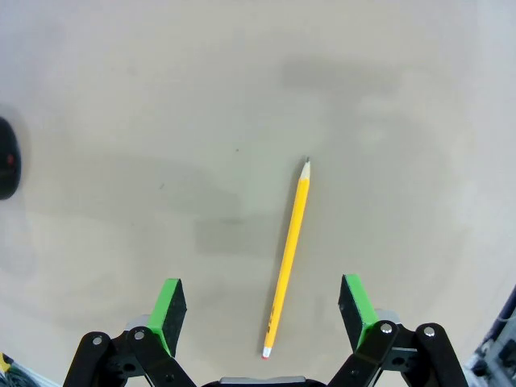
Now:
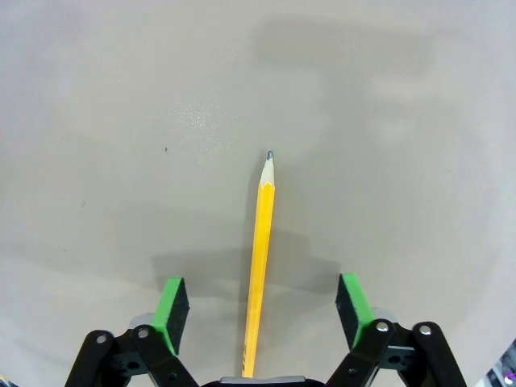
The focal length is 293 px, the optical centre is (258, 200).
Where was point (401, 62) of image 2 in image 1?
[396, 104]
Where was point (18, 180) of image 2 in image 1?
[97, 163]
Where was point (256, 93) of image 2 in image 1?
[302, 118]
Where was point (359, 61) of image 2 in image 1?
[369, 102]
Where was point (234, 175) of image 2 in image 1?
[282, 172]
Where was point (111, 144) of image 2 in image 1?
[193, 143]
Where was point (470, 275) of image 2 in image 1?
[445, 261]
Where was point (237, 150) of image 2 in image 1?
[286, 155]
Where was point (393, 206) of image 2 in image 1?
[387, 201]
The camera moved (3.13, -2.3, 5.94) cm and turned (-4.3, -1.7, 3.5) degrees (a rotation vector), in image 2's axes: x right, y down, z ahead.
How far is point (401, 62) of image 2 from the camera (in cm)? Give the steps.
In image 1: (396, 104)
Lens distortion: too large to triangulate
Depth by eye ≈ 11.0 cm
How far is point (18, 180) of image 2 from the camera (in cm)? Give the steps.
In image 1: (97, 163)
Lens distortion: too large to triangulate
Depth by eye ≈ 13.7 cm
